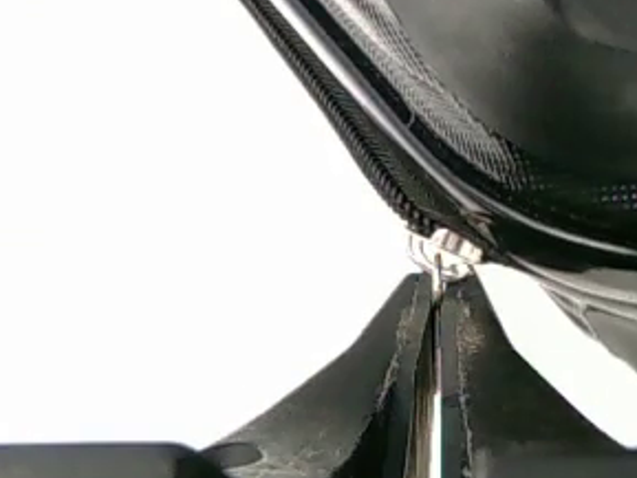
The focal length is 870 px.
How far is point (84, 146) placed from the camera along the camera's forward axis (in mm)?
380

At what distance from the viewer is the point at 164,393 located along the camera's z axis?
310mm

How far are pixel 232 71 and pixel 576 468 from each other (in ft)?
1.106

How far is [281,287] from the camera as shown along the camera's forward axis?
0.996 ft

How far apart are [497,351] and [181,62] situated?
292 millimetres

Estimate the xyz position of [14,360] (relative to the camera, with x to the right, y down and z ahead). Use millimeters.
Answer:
(-111, 44, 351)

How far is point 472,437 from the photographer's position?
8.0cm

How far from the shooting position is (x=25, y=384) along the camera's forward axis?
1.128 feet

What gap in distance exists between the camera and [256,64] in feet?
1.158

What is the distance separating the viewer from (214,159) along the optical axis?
34.2cm

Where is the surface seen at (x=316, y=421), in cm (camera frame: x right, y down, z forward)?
(0.0, 1.8, 8.8)

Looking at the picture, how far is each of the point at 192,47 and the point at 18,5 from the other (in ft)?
0.399

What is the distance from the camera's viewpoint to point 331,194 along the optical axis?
310 mm

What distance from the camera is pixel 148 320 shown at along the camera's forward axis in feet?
1.068

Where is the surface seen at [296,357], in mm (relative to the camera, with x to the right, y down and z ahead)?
(-6, 38, 291)
